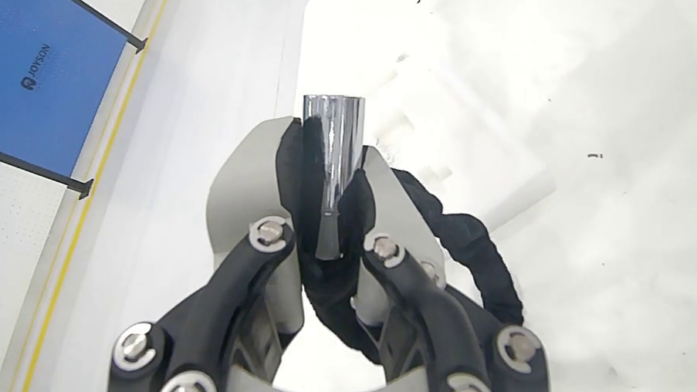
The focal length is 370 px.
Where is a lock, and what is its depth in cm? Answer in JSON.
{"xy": [333, 174], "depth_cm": 10.8}
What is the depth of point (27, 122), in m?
2.42
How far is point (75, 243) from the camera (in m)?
2.42
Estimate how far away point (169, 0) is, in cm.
355.0
